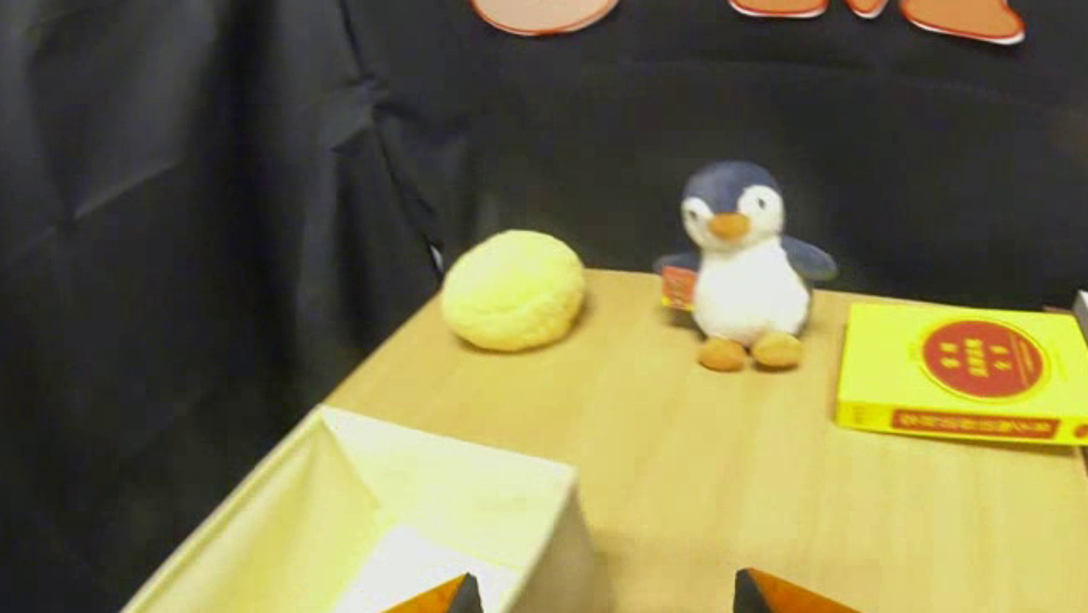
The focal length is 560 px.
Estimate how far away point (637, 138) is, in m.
0.733
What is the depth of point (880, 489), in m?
0.401
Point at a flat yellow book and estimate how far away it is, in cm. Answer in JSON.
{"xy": [968, 374], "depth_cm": 42.0}
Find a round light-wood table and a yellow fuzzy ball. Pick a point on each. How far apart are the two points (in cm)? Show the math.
Round light-wood table: pixel (937, 539), depth ~ 34.8 cm
Yellow fuzzy ball: pixel (513, 291), depth ~ 57.3 cm
Difference in the image plane ~ 42.2 cm
Depth difference = 57.3 - 34.8 = 22.5 cm
Distance = sqrt(difference in the image plane**2 + depth difference**2) = sqrt(42.2**2 + 22.5**2) = 47.8 cm
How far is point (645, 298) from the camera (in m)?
0.670
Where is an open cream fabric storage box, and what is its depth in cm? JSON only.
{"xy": [496, 522], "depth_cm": 32.6}
